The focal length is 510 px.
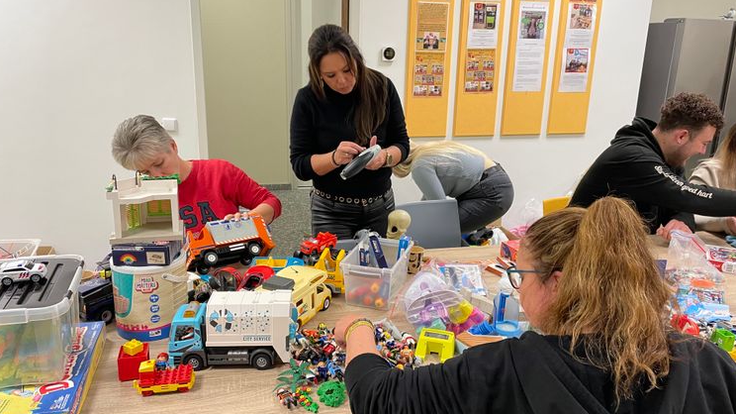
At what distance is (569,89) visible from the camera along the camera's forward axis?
3.75m

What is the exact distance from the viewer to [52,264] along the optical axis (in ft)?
3.90

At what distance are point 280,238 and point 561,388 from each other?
334 centimetres

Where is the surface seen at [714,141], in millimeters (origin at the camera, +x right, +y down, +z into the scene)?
(2915, -553, 4311)

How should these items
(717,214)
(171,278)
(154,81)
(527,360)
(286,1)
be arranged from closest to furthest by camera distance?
(527,360) < (171,278) < (717,214) < (154,81) < (286,1)

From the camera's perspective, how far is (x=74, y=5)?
8.82ft

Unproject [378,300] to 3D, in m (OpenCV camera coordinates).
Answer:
(0.03, 0.28, 1.53)

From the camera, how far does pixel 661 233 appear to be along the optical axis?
2303 millimetres

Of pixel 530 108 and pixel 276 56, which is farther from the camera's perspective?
pixel 276 56

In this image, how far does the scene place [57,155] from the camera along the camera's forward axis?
286 centimetres

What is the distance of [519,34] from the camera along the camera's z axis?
3.54 metres

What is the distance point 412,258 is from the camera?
1768 millimetres

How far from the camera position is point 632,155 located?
84.7 inches

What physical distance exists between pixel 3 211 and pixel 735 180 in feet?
12.6

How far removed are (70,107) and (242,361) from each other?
89.5 inches

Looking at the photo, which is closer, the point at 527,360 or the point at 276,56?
the point at 527,360

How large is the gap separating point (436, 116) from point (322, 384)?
268 centimetres

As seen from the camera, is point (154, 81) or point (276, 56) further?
point (276, 56)

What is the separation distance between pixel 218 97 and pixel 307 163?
283 cm

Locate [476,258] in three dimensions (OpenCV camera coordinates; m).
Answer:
(0.42, 0.20, 1.98)

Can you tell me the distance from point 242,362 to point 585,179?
1767 mm

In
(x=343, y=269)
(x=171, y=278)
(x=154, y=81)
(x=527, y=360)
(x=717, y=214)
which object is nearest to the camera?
(x=527, y=360)

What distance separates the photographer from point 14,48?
268cm
